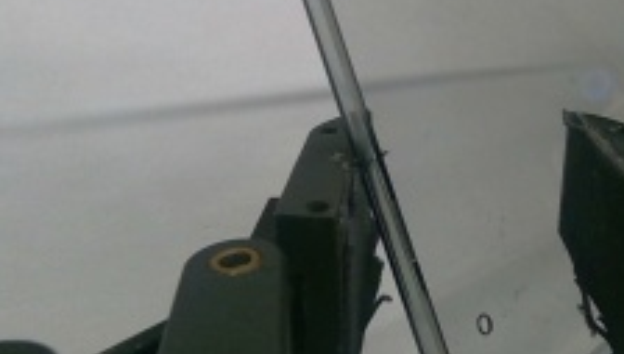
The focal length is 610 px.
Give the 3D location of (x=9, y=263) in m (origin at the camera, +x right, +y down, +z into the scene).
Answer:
(-0.053, 0.015, 0.117)

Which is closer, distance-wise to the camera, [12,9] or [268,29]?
[12,9]

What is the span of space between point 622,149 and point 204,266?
0.197 feet

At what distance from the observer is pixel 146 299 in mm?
122

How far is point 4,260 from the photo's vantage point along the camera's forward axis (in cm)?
11.7

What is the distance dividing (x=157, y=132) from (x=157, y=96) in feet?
0.04

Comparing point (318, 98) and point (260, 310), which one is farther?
point (318, 98)

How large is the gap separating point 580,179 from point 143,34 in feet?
0.39

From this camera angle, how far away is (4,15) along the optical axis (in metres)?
0.15

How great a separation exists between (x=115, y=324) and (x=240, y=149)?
0.05 m

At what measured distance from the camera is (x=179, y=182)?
0.14m

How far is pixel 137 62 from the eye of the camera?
6.24 inches

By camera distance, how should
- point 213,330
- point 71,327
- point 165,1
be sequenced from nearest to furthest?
1. point 213,330
2. point 71,327
3. point 165,1

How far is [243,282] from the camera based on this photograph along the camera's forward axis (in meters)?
0.07

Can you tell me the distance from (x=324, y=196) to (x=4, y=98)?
3.50 inches

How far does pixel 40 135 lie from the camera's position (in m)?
0.14

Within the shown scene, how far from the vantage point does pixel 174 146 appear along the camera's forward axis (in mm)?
147

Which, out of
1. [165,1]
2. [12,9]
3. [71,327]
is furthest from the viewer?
[165,1]

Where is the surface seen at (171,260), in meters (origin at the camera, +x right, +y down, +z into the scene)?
(-0.028, 0.017, 0.129)

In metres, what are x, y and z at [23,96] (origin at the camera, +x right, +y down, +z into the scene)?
(-0.061, -0.017, 0.139)

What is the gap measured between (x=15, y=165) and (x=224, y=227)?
4.2 centimetres

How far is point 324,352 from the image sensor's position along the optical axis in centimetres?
7.8

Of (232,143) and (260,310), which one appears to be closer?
(260,310)
